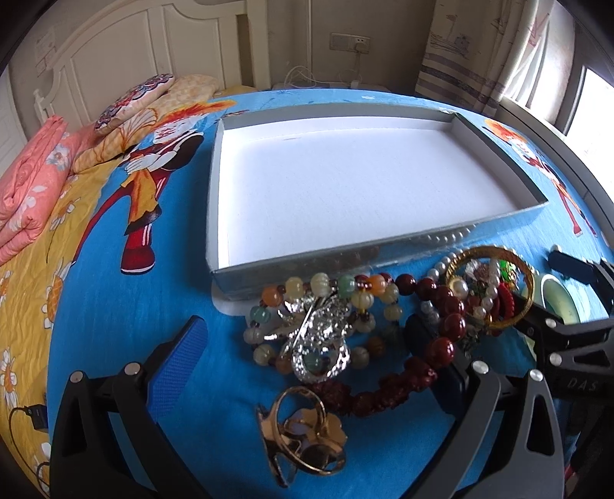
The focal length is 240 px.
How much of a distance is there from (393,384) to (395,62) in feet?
3.961

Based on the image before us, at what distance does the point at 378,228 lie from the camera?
148 mm

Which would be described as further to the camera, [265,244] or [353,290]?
[265,244]

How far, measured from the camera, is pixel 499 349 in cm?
9.9

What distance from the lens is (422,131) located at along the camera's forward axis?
23.9cm

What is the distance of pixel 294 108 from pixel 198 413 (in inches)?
9.78

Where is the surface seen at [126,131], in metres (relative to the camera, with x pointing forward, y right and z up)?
(0.539, -0.595, 0.401)

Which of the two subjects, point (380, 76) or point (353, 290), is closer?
point (353, 290)

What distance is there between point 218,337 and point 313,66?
3.587ft

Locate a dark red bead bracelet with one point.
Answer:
(454, 326)

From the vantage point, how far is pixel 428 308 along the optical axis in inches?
4.32

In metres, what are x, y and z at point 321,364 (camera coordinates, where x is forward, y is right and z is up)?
(0.089, 0.006, -0.045)

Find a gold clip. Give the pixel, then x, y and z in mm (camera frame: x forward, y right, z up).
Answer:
(303, 434), at (84, -1, -82)

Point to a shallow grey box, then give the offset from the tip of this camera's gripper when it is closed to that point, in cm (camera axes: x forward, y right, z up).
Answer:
[495, 227], offset (0.1, 13.8, 5.4)

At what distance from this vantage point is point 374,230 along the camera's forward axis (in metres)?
0.147

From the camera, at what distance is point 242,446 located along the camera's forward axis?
0.261 ft

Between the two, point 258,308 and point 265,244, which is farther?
point 265,244

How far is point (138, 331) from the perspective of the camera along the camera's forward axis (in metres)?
0.109

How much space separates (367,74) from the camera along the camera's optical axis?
0.826 m

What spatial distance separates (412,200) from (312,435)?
0.544ft

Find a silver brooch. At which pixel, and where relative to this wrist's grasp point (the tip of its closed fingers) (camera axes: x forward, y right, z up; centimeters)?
(319, 334), offset (-3.6, 0.6, 0.1)
